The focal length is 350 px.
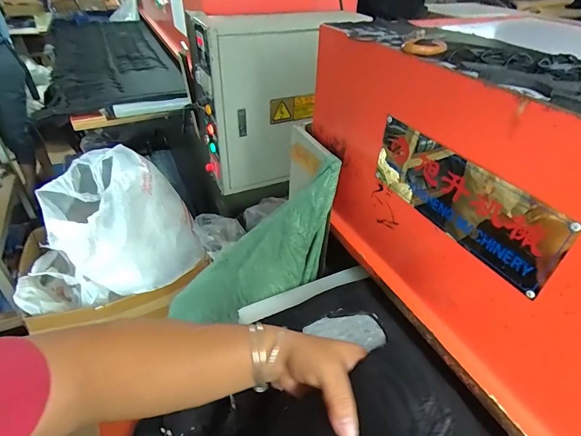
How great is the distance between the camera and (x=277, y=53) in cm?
97.0

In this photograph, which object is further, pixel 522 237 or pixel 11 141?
pixel 11 141

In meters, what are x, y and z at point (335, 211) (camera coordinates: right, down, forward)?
(0.087, -0.012, 0.692)

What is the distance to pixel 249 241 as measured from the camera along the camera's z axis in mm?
727

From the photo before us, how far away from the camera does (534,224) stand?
358 millimetres

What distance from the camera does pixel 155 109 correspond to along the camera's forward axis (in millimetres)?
1295

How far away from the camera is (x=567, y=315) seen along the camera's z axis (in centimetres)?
34.7

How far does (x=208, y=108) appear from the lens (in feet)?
3.30

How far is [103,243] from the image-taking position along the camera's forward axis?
1.03 metres

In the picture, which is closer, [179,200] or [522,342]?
[522,342]

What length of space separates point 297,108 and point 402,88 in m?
0.62

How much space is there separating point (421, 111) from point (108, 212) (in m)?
0.92

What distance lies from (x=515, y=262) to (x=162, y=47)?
1699 millimetres

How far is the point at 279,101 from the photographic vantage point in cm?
106.3

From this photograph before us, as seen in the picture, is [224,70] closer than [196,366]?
No

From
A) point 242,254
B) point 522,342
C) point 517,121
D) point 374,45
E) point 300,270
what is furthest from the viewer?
point 242,254

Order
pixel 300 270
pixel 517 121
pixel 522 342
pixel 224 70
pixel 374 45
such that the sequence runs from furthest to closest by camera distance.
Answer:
pixel 224 70
pixel 300 270
pixel 374 45
pixel 522 342
pixel 517 121

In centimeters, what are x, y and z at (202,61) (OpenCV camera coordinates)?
(-23.3, -41.6, 94.6)

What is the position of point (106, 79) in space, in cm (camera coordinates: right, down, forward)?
(-68.1, -51.2, 132.3)

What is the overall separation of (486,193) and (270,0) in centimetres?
119.1

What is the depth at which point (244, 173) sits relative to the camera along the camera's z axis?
3.783 feet

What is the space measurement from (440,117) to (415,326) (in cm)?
30.5

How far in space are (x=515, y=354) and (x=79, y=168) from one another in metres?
1.35
